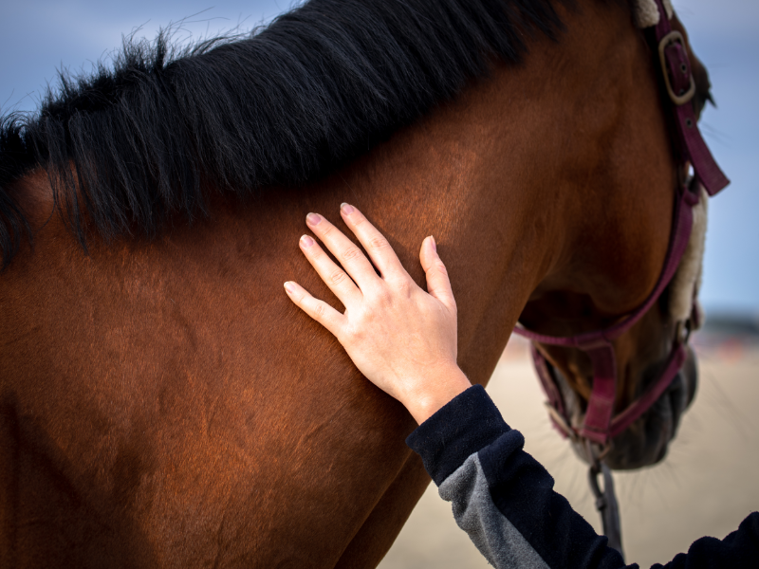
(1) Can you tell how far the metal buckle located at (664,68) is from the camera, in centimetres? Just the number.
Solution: 52.7
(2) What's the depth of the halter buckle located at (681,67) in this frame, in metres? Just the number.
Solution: 0.536
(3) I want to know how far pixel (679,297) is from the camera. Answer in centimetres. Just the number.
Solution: 63.2
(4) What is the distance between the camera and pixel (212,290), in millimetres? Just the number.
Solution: 377
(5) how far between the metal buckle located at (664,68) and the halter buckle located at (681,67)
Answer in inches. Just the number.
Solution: 0.9
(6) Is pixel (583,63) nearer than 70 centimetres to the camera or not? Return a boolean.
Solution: True
